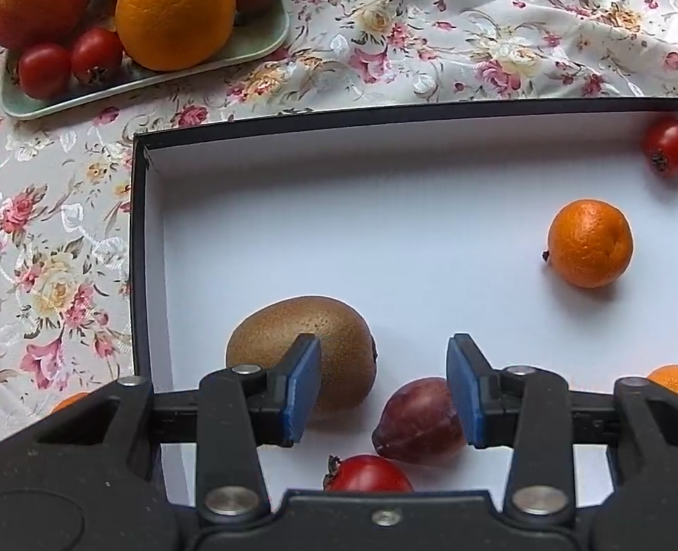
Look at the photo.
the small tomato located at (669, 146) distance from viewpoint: 24.6 cm.
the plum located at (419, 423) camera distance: 19.5 cm.
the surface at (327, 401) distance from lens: 19.1 cm.
